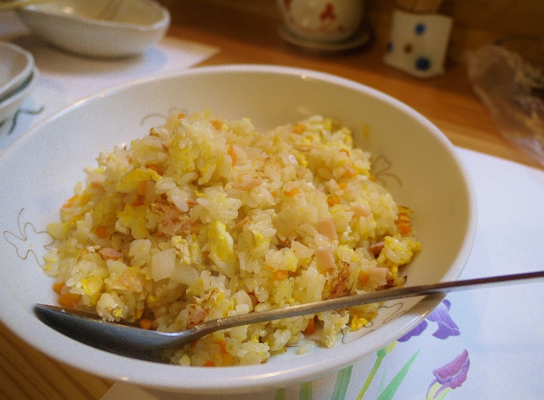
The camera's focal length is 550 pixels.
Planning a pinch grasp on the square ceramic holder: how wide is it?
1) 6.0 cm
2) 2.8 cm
1
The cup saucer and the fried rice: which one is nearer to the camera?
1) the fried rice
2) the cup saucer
1
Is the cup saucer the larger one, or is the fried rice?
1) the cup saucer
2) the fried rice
2
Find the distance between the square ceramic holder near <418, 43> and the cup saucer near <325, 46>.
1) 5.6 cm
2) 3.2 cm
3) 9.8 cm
3
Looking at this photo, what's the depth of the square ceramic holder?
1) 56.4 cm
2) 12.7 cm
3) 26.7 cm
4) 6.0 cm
1
